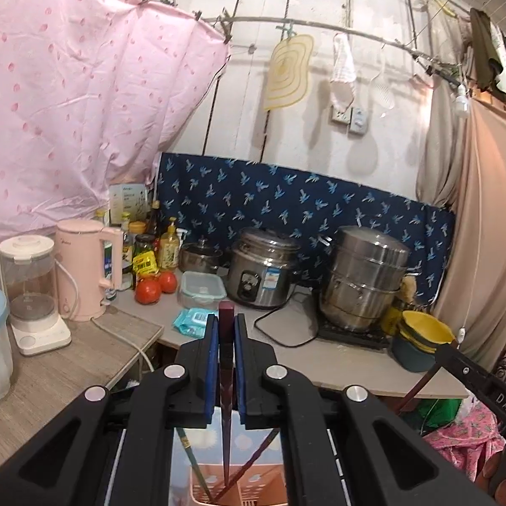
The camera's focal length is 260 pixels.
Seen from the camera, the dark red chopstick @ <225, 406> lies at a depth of 108 millimetres.
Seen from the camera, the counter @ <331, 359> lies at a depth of 689 millimetres.
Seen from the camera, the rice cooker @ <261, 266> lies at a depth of 869 millimetres.
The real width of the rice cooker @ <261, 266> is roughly 228 millimetres.
